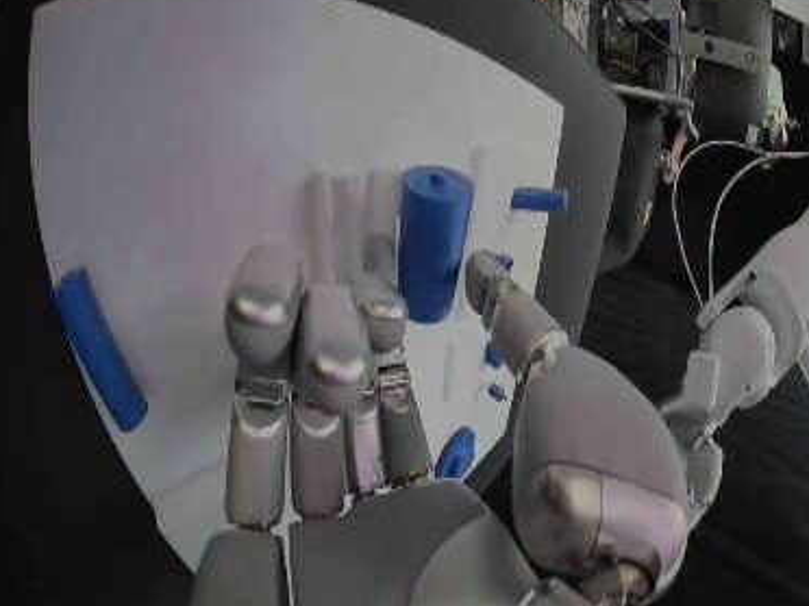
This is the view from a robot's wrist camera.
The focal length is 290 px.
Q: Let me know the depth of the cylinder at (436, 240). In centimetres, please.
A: approximately 13.1 centimetres
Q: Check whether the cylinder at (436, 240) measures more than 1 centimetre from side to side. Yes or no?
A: yes
